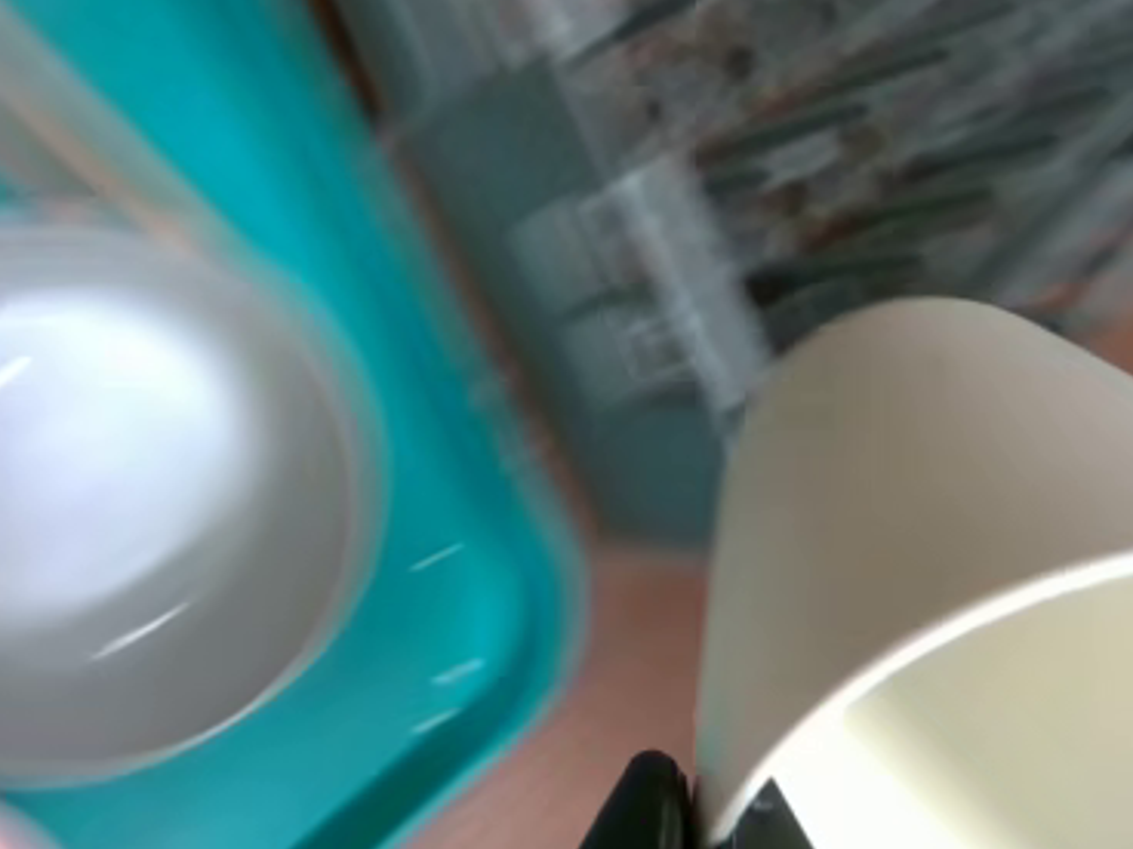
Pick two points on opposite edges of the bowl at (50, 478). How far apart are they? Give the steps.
Real size ≈ 12.5 cm
Edge pixels: (33, 781), (61, 222)
Size in the image = √((61 - 33)² + (781 - 222)²) = 560 px
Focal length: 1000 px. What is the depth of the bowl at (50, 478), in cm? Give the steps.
Depth = focal length × real size / size in the image = 1000 × 12.5 / 560 = 22.3 cm
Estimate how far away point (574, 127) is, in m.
0.24
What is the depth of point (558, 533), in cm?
33.2
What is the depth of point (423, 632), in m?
0.30
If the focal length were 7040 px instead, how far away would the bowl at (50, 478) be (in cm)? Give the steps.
Depth = focal length × real size / size in the image = 7040 × 12.5 / 560 = 157.1 cm
